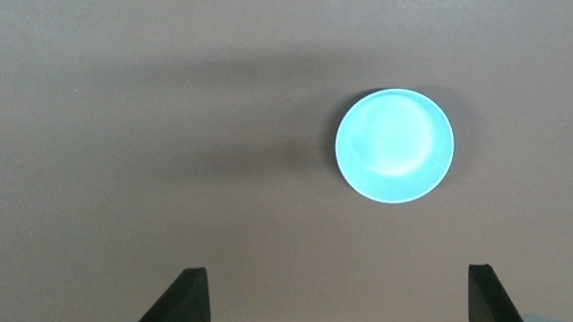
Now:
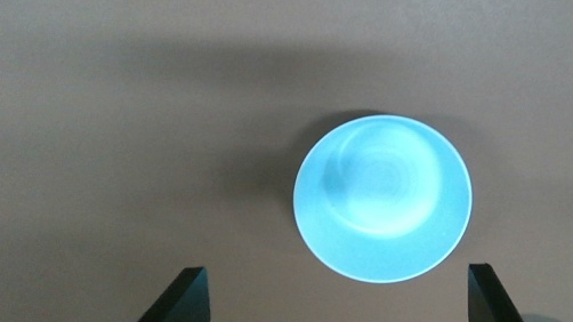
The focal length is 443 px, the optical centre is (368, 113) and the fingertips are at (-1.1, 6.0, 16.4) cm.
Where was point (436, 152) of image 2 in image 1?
[428, 112]
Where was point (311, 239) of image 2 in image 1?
[349, 178]
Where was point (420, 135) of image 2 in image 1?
[416, 101]
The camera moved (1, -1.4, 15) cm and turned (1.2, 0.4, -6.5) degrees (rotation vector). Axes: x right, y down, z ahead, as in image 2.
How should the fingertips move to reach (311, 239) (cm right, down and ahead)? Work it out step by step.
Match in image 1: (349, 178)
Lens distortion: small
With the camera's turn undone = (349, 178) rotated by (-1.2, -0.4, 6.5) degrees = (338, 185)
Shift in y = 185 - 239 = -54 px
Pixels from centre = 185 - 113 = 72 px
Depth = (focal length * move down - pixels from centre * move ahead) / shift = (443 * (-1.4) - 72 * 15) / (-54) = (-620.2 - 1080) / (-54) = -1700.2 / (-54) = 31.5 cm
Right of the camera = (x - centre x) * depth / focal length = (311 - 368) * 31.5 / 443 = -4.1 cm
Down from the camera = (y - centre y) * depth / focal length = (239 - 113) * 31.5 / 443 = 9.0 cm
From the fingertips = (right, down, depth) - fingertips = (-4.1, 9.0, 31.5) - (-1.1, 6.0, 16.4) = (-3.0, 3.0, 15.1) cm
If I closed now, would that point be between the fingertips? no
